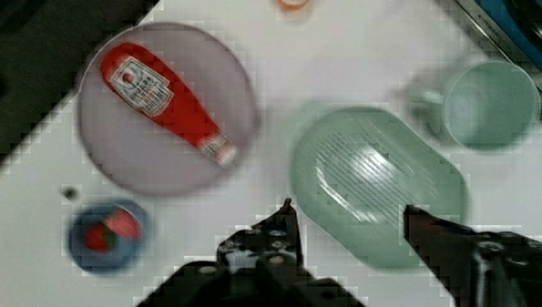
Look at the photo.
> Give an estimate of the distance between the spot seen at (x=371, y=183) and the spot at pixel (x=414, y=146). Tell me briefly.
Estimated: 8.0 cm.
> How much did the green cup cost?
Can't tell from a photo.
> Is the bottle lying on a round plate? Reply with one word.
Yes
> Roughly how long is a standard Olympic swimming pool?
About 50 metres.
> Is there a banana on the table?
No, there is no banana in view.
